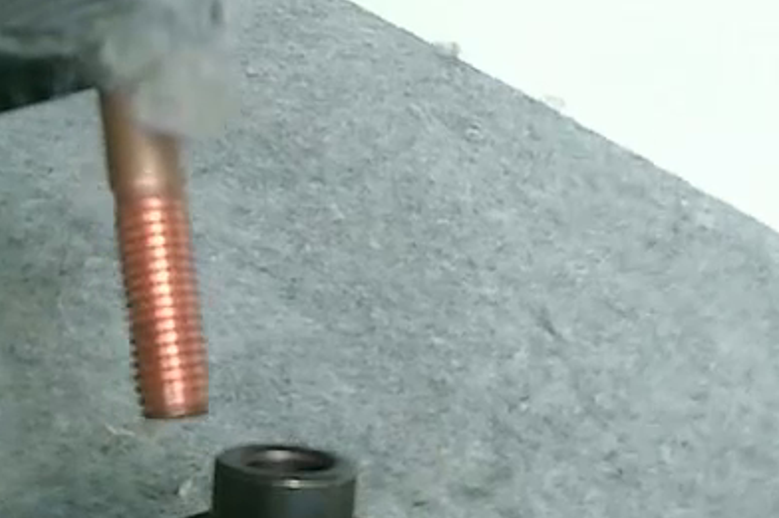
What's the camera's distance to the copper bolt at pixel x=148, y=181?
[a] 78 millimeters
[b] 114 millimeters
b
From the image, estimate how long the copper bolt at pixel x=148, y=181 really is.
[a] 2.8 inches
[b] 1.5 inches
b
